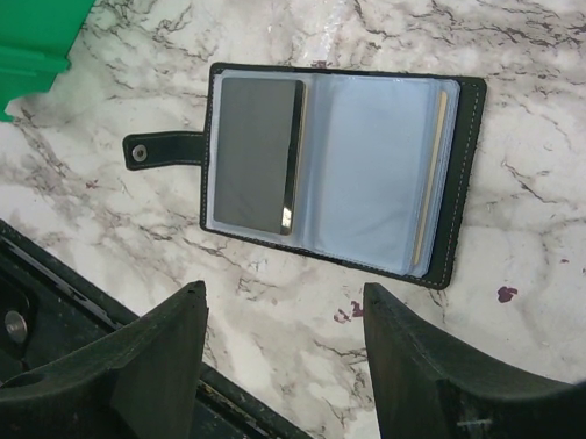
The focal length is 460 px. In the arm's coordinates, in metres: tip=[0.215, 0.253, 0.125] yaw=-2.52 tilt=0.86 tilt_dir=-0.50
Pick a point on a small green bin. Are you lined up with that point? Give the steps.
Small green bin: pixel (24, 4)
Spot straight below the gripper: (377, 250)
Offset right in the picture ~ -0.208 m
Offset up in the picture ~ 0.147 m
Picture right, in the arm's axes = (cos(yaw), sin(yaw)) = (cos(-2.52), sin(-2.52)) = (-0.813, -0.582)
Picture up, in the arm's axes = (-sin(yaw), cos(yaw)) = (0.582, -0.813)
Move = offset right * picture right + offset up * picture up = -0.208 * (-0.813, -0.582) + 0.147 * (0.582, -0.813) = (0.255, 0.002) m
Target = tip + move = (0.215, 0.253) + (0.255, 0.002) = (0.470, 0.255) m
Distance to move = sqrt(0.255**2 + 0.002**2) = 0.255 m
Lined up (within 0.02 m)? 0.255 >= 0.02, so no
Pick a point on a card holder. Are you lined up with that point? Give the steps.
Card holder: pixel (337, 166)
Spot straight below the gripper: (377, 250)
Offset right in the picture ~ -0.021 m
Offset up in the picture ~ 0.043 m
Picture right, in the arm's axes = (cos(yaw), sin(yaw)) = (cos(-2.52), sin(-2.52)) = (-0.813, -0.582)
Picture up, in the arm's axes = (-sin(yaw), cos(yaw)) = (0.582, -0.813)
Move = offset right * picture right + offset up * picture up = -0.021 * (-0.813, -0.582) + 0.043 * (0.582, -0.813) = (0.042, -0.023) m
Target = tip + move = (0.215, 0.253) + (0.042, -0.023) = (0.257, 0.230) m
Distance to move = sqrt(0.042**2 + (-0.023)**2) = 0.048 m
Lined up (within 0.02 m)? 0.048 >= 0.02, so no
